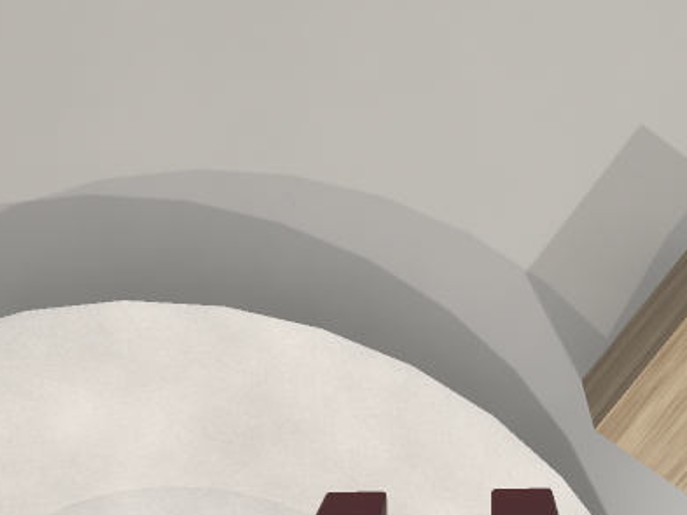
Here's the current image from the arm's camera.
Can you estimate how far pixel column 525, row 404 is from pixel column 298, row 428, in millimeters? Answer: The distance is about 58 millimeters.
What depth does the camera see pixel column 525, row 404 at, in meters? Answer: Maybe 0.245 meters.
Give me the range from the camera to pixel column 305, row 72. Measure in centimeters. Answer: Its depth is about 23.1 centimeters.
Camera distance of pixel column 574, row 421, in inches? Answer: 9.6 inches.
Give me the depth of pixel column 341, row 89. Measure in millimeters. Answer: It's about 230 millimeters away.
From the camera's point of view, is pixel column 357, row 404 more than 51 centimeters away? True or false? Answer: False
